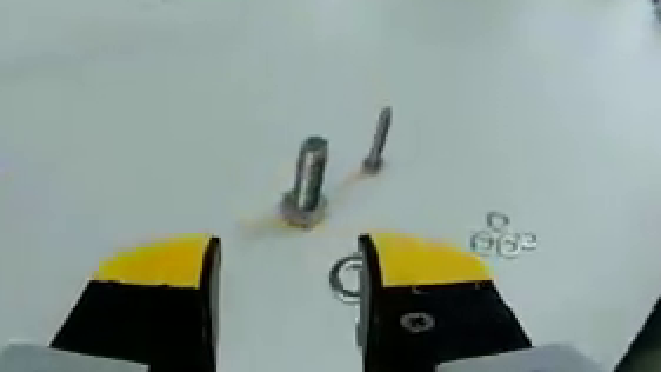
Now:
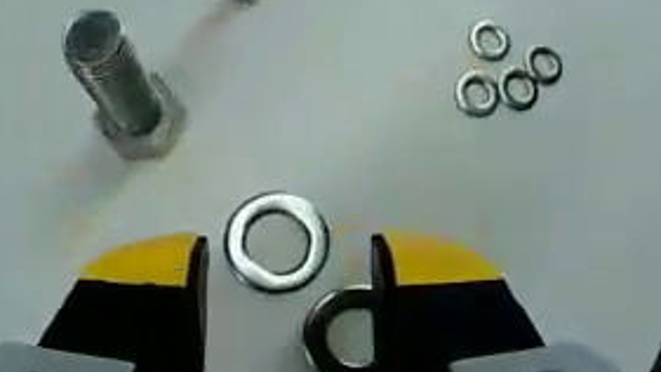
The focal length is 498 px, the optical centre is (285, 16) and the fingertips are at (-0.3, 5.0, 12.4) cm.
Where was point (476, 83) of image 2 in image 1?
[485, 239]
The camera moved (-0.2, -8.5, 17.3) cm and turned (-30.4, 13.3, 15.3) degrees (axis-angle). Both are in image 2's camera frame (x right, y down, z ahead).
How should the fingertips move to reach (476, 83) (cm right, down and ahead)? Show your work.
Same point in image 1: (485, 239)
Lens distortion: too large to triangulate
Depth ≈ 19.5 cm
Right of the camera ≈ 7.9 cm
Down from the camera ≈ 2.8 cm
From the fingertips = (right, down, depth) - fingertips = (7.9, 2.8, 19.5) - (-0.3, 5.0, 12.4) = (8.2, -2.2, 7.1) cm
Between the fingers? no
